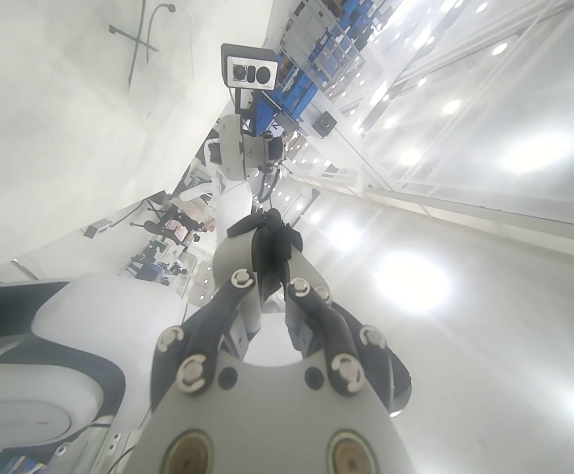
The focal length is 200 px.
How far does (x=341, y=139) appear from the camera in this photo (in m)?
5.342

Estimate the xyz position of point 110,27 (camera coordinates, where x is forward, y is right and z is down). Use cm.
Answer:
(16.6, -13.8, -17.3)

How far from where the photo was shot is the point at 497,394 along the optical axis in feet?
10.340

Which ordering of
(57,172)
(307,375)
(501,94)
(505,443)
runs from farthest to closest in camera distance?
(501,94) > (505,443) > (57,172) > (307,375)

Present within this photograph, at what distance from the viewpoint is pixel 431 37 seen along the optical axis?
457.1cm

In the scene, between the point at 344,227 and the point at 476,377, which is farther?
the point at 344,227

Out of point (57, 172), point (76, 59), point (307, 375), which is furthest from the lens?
point (57, 172)

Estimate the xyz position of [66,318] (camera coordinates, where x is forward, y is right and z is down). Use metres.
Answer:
(0.290, -0.305, 0.121)

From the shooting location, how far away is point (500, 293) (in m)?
3.437

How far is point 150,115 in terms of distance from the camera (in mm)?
304

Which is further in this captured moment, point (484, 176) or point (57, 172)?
point (484, 176)

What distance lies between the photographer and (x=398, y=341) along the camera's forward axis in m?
4.212

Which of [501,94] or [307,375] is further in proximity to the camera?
[501,94]

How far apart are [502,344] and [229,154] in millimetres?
5162

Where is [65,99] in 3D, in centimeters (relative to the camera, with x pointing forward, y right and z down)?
(17.0, -17.9, -11.6)

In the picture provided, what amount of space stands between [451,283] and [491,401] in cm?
186.1

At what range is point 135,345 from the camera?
32.4 centimetres

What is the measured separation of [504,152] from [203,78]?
540.2 centimetres

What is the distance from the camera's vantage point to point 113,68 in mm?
194

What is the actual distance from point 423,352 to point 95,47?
5397 mm

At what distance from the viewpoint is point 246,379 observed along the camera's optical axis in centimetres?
5.8

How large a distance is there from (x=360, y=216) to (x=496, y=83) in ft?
11.592

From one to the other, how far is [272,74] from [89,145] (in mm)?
229
